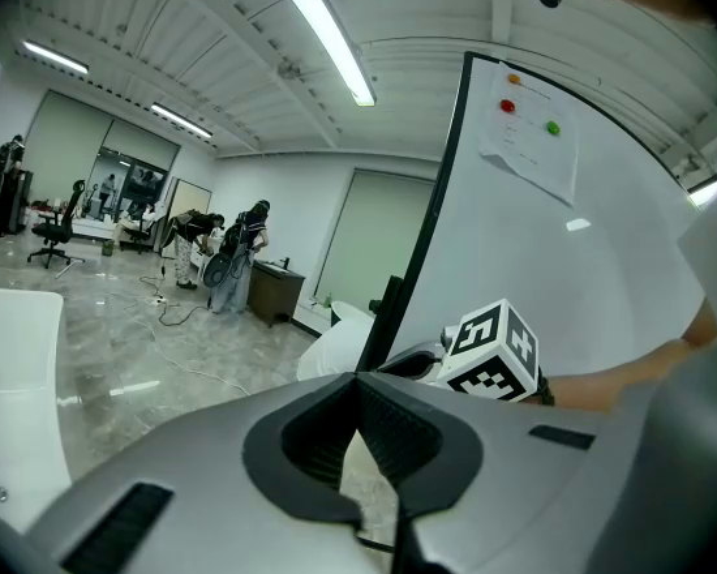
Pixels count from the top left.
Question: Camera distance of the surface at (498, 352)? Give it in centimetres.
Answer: 13.4 cm.

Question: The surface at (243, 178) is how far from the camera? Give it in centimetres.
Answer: 348.3 cm.

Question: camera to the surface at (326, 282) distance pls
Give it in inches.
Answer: 115.9 in.

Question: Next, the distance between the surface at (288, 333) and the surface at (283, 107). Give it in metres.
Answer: 3.219 m.

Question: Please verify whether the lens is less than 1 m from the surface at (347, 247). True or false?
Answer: False.

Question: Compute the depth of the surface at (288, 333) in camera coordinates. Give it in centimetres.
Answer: 264.3 cm.

